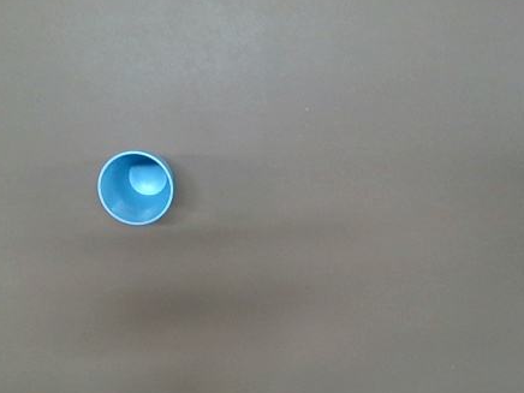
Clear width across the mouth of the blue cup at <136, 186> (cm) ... 7.3 cm
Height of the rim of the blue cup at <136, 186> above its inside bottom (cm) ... 9.5 cm
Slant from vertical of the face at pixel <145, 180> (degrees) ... 88 degrees
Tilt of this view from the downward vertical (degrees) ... 12 degrees
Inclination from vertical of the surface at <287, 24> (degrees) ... 90 degrees
